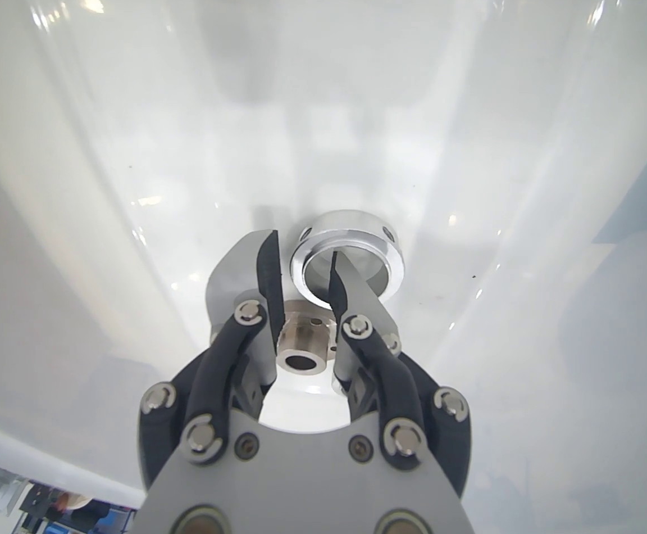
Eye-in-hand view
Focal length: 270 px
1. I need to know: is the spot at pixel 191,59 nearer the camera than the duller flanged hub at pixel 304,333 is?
yep
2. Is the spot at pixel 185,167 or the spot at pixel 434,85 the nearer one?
The nearer one is the spot at pixel 434,85.
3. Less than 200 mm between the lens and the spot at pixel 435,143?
yep
